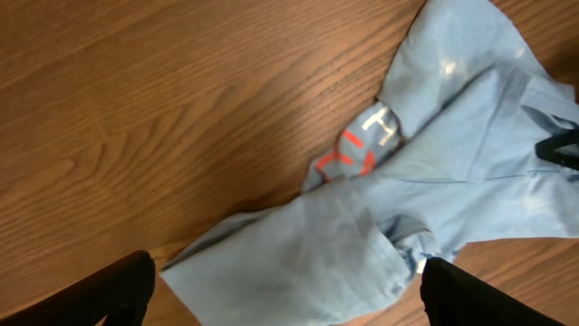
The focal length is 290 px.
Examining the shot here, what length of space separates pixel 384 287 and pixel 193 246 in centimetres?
20.2

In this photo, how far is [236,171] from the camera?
299 mm

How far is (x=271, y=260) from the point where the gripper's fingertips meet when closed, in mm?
221

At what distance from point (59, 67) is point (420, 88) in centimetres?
35.2

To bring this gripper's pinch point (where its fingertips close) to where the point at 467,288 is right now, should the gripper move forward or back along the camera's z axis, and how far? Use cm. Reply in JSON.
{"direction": "back", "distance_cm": 2.2}

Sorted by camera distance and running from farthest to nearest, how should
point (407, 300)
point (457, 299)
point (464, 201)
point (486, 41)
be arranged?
point (407, 300) → point (464, 201) → point (486, 41) → point (457, 299)

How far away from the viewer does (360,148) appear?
292 millimetres

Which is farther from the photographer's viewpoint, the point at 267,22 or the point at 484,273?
the point at 484,273

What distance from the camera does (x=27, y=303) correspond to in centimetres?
32.3

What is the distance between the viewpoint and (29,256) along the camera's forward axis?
315 millimetres

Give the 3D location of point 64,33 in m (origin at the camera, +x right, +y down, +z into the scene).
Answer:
(-0.217, -0.125, 0.279)

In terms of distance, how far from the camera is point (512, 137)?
28.4cm

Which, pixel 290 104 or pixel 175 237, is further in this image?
pixel 175 237

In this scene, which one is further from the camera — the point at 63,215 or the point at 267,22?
the point at 63,215

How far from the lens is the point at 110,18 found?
0.907 ft

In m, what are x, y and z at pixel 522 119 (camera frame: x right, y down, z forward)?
(0.220, -0.043, 0.276)

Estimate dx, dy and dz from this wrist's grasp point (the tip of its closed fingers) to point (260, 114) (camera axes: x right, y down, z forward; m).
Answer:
(-0.029, -0.082, 0.195)

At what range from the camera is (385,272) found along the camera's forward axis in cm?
29.1

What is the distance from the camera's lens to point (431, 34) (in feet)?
0.88

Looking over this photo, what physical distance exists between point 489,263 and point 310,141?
0.767 feet

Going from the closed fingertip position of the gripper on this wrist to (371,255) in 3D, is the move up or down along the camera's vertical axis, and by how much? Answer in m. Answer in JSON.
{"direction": "down", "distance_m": 0.058}

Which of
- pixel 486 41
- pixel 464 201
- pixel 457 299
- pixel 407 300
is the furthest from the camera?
pixel 407 300

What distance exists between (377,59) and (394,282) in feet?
0.72

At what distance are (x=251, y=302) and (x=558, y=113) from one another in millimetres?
349

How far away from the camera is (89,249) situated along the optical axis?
1.027 ft

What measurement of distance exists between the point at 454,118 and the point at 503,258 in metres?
0.17

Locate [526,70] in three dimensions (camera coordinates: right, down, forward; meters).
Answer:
(0.221, -0.088, 0.273)
